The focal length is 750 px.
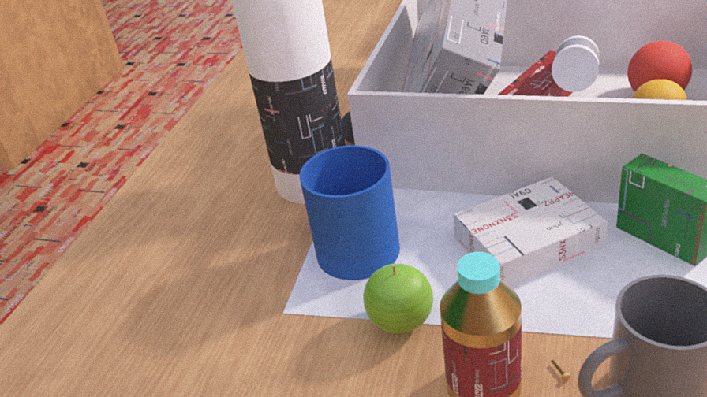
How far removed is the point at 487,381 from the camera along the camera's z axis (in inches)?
22.22

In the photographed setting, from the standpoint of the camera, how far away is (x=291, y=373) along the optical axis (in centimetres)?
64.9

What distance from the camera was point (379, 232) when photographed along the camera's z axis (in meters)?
0.708

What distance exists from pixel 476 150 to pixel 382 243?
153 mm

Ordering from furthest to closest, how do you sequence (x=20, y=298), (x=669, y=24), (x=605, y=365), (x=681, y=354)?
1. (x=20, y=298)
2. (x=669, y=24)
3. (x=605, y=365)
4. (x=681, y=354)

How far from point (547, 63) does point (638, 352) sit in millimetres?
500

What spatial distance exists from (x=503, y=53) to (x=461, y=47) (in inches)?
11.83

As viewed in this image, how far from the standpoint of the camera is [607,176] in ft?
2.483

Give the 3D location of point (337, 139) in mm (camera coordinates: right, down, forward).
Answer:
(-18, -64, 821)

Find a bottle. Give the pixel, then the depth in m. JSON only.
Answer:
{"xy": [576, 64], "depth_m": 0.823}

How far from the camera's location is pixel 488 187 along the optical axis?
31.81 inches

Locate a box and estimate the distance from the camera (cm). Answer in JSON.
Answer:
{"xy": [531, 229], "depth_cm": 70.8}

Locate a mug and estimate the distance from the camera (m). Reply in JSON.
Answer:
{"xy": [354, 219], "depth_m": 0.688}

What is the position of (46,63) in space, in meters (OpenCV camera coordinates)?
(-1.068, -0.472, 2.612)

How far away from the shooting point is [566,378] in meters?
0.603

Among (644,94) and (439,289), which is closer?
(439,289)

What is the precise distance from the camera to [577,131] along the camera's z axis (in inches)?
28.98

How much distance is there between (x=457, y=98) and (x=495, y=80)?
0.276m

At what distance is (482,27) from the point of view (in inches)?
30.54

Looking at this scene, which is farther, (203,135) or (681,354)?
(203,135)
